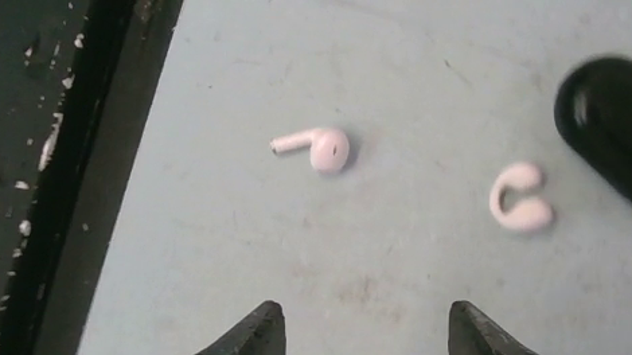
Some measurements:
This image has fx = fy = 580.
- Distance from the end of the fingers to the white earbud at (530, 217), please. (in cm) Digits only.
= 10.5
